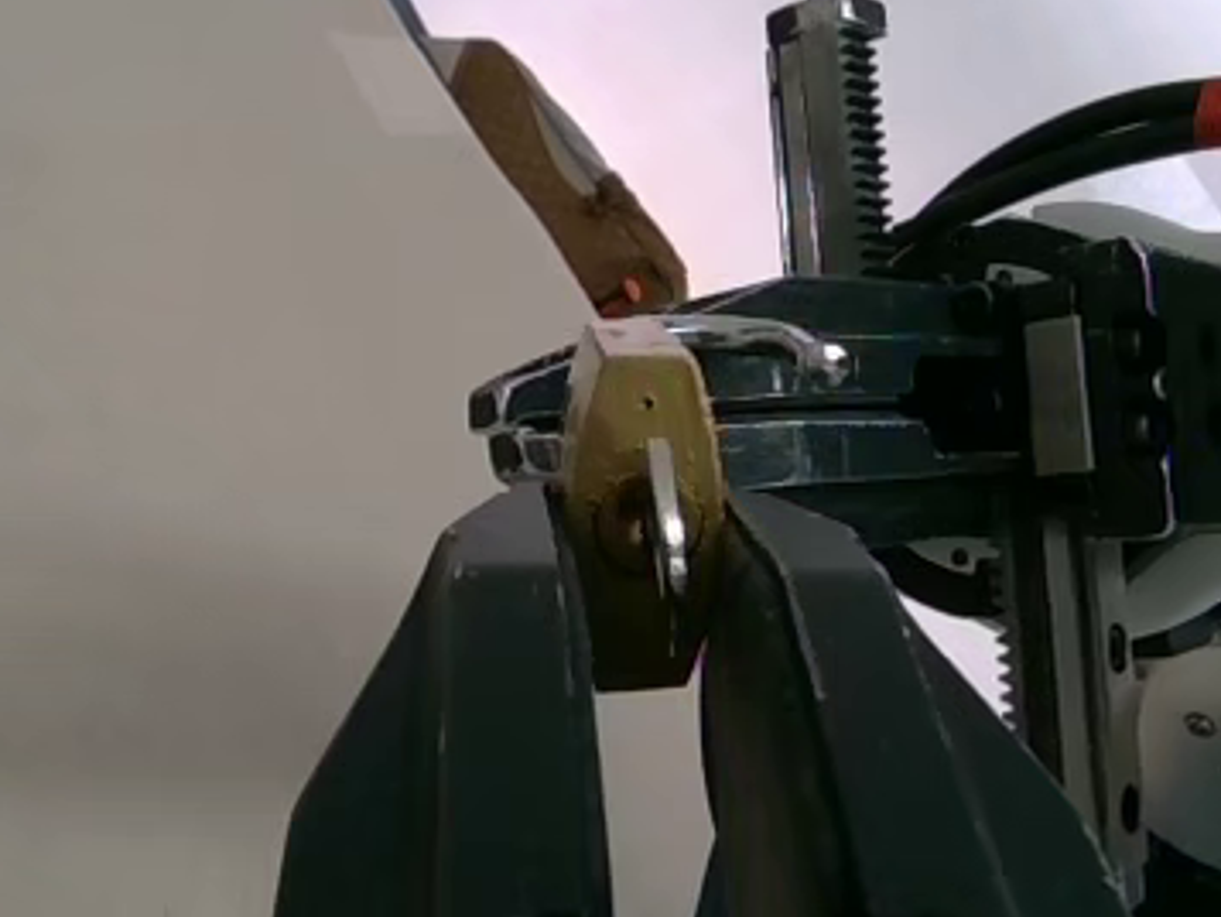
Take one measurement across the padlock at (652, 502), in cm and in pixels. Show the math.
True size ≈ 1.1 cm
Edge pixels: (567, 515), (726, 491)
Size in the image = √((726 − 567)² + (515 − 491)²) = 161 px
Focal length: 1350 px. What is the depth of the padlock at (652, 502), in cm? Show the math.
Distance = focal length × true size ÷ size in the image = 1350 × 1.1 ÷ 161 = 9.2 cm
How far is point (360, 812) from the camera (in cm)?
6.7
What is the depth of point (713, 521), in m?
0.094
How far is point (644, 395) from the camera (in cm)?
9.6
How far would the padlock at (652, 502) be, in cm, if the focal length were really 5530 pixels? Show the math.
Distance = focal length × true size ÷ size in the image = 5530 × 1.1 ÷ 161 = 37.8 cm
